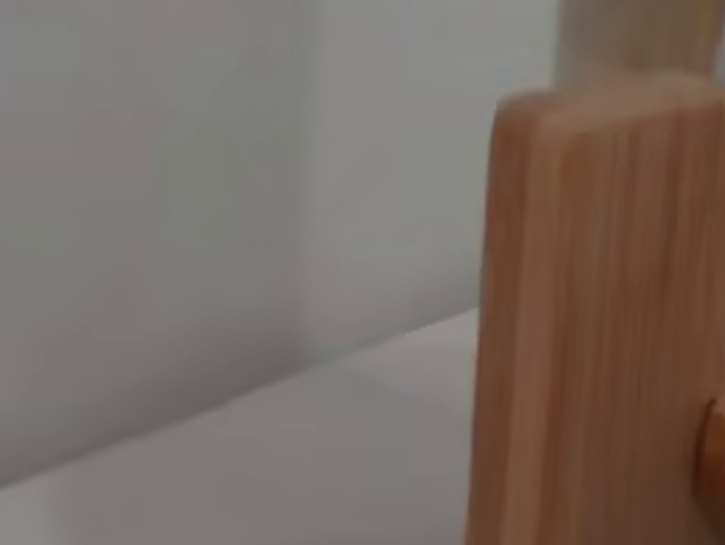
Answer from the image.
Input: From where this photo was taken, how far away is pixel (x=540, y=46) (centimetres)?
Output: 51 centimetres
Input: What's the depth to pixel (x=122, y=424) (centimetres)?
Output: 44 centimetres
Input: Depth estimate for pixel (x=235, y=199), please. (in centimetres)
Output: 44 centimetres
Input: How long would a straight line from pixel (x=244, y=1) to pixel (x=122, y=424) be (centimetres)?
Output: 11 centimetres
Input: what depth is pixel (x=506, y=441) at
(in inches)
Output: 8 inches
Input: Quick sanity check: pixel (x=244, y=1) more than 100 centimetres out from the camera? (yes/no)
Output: no
